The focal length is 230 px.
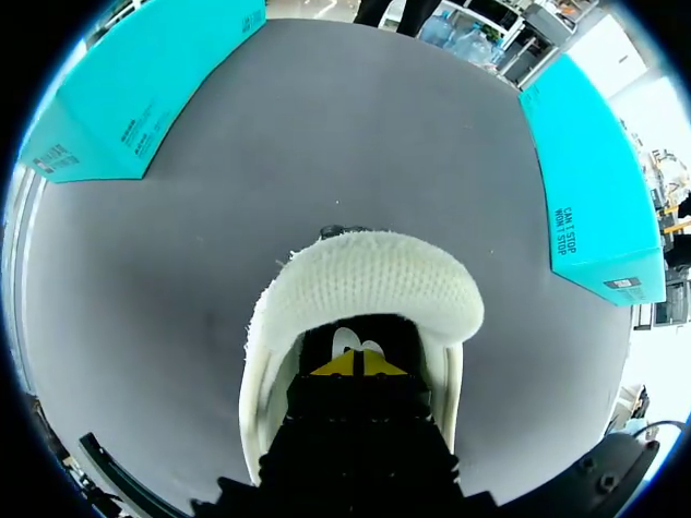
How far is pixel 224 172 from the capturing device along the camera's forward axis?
14.8 centimetres

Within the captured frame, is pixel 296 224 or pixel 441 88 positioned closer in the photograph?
pixel 296 224

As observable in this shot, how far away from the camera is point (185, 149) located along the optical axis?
0.147 metres

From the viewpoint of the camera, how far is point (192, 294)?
0.132 m

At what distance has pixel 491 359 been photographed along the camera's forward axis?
0.485ft

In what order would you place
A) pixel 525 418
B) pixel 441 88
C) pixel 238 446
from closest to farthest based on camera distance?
pixel 238 446
pixel 525 418
pixel 441 88

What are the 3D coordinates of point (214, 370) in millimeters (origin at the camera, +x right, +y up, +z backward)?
(-92, -75, -126)

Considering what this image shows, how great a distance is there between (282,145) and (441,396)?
7.22 inches

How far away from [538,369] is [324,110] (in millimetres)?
322

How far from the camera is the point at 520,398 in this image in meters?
0.145

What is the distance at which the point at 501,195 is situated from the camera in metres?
0.174

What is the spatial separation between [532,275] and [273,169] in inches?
9.57

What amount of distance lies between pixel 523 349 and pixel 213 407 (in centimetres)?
26.5

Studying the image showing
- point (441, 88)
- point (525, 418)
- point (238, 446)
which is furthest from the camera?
point (441, 88)

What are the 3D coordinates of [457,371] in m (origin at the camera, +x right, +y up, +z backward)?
(0.039, -0.039, -0.066)

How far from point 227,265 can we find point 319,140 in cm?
11.4

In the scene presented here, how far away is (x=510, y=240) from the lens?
167 millimetres

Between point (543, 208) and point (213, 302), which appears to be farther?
point (543, 208)

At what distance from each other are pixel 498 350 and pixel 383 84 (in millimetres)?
271

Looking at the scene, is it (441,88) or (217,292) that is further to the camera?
(441,88)

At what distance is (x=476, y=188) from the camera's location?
0.171 m

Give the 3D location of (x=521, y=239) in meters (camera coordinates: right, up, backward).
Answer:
(0.165, 0.020, -0.169)

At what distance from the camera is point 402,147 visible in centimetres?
16.8
